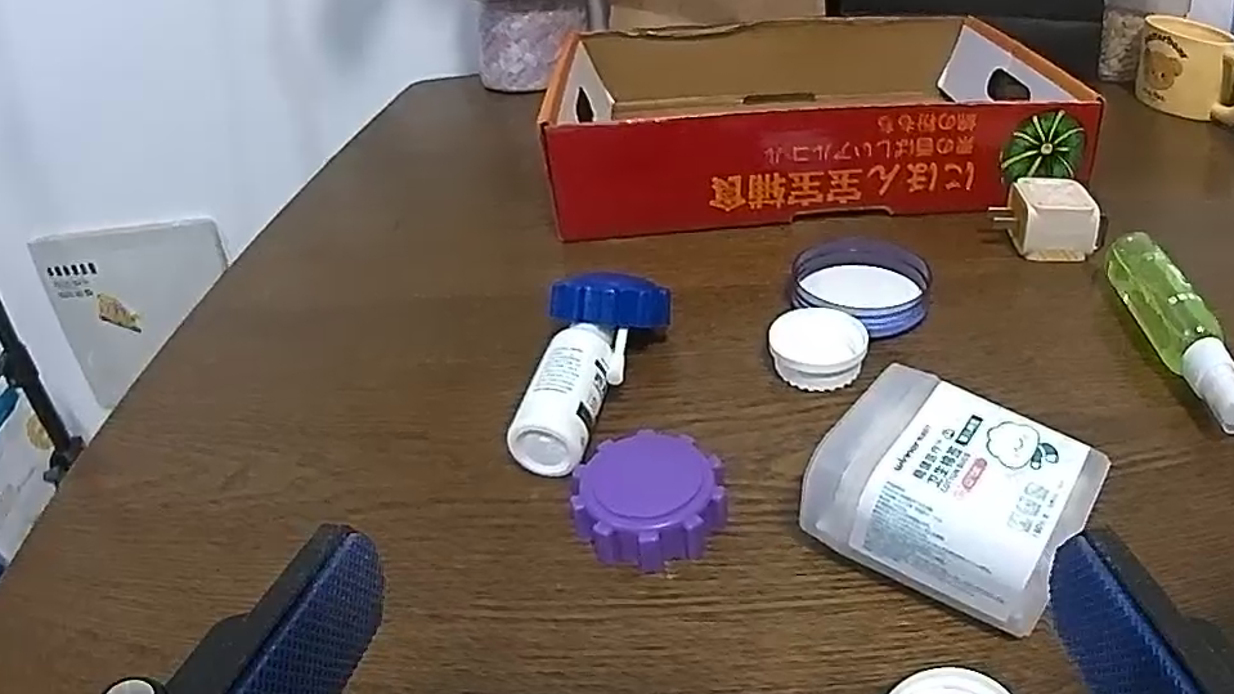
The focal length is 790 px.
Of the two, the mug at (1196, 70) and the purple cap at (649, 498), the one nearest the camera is the purple cap.
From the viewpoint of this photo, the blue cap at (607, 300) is 32.4 cm away.
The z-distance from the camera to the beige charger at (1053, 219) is 39.1 cm.
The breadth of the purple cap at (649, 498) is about 5.1 cm.
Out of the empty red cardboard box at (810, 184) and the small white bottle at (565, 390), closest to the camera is the small white bottle.
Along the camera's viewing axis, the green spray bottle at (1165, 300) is 32.0 cm out.
